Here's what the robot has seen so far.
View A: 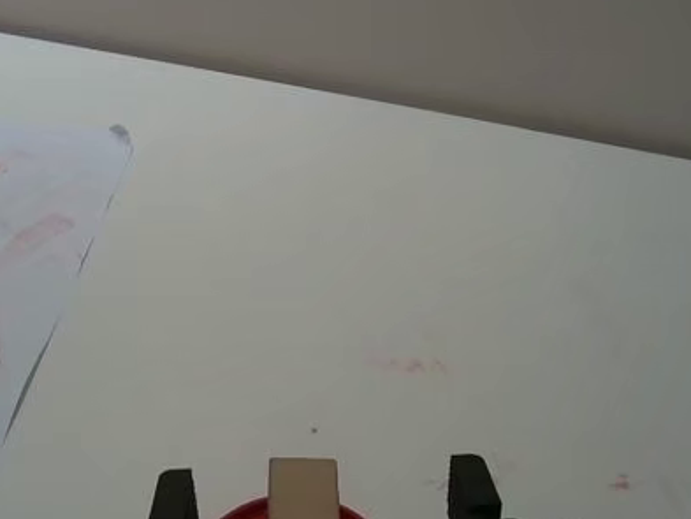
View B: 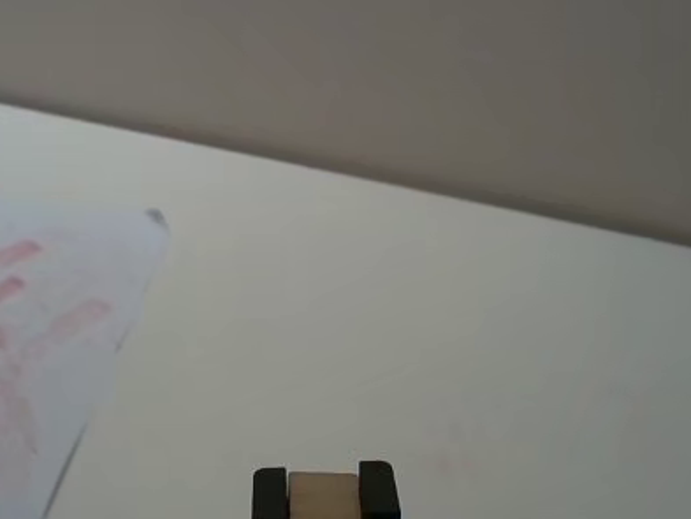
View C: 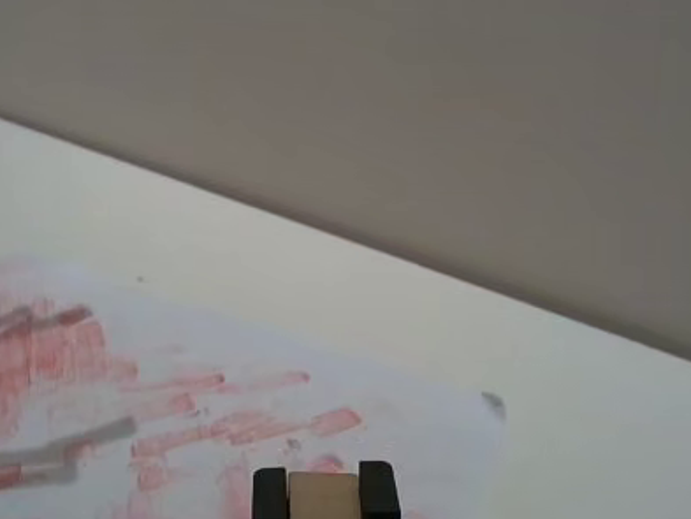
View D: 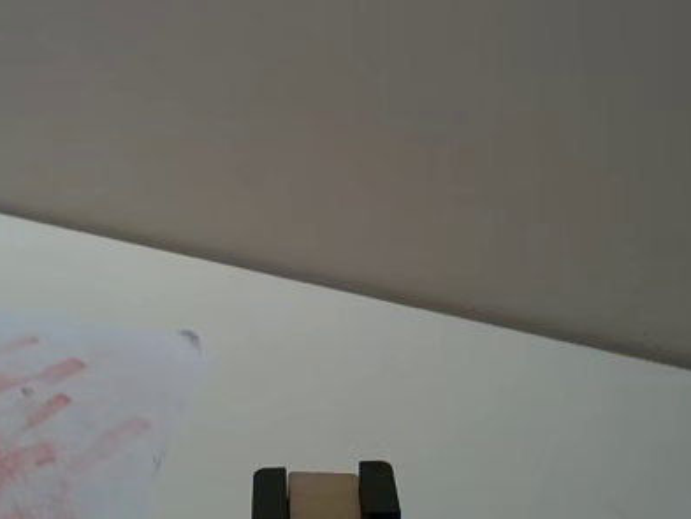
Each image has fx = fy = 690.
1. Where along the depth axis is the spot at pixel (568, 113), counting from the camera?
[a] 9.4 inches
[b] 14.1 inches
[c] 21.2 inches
[b]
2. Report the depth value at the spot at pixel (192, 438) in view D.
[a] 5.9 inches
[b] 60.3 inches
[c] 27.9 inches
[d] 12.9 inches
[d]
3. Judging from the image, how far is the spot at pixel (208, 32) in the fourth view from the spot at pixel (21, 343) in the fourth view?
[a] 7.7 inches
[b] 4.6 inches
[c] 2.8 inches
[a]
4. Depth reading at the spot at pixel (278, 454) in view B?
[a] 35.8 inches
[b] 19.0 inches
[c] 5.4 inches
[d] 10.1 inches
[d]
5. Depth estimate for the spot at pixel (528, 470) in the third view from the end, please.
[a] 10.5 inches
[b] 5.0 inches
[a]
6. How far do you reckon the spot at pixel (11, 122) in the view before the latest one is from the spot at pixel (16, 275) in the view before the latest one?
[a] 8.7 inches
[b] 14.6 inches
[a]
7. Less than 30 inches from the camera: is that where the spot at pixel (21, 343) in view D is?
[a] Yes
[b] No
[a]
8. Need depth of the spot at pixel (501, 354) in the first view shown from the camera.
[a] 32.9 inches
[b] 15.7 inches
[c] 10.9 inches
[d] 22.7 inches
[c]
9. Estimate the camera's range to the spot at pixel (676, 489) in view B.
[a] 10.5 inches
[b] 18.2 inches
[a]
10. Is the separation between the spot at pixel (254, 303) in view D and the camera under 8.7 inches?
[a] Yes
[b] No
[b]
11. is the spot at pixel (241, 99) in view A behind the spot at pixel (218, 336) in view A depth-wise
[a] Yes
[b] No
[a]
